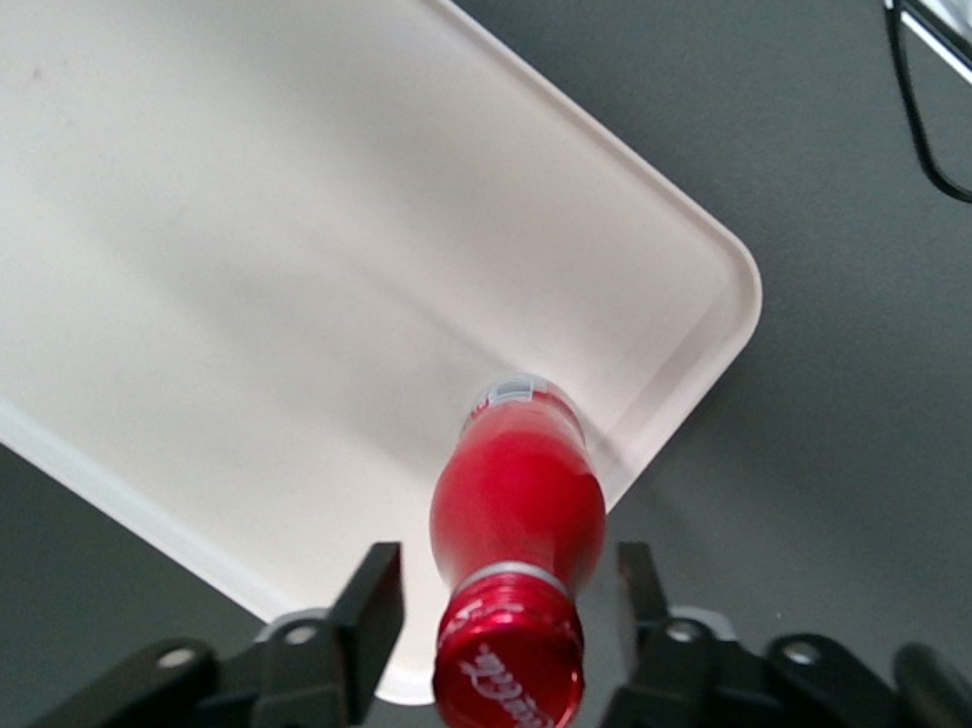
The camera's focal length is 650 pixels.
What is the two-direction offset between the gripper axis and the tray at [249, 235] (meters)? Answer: left 0.11 metres; up 0.09 metres
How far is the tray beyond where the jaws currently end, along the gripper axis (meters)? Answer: 0.13 metres
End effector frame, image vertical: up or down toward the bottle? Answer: up
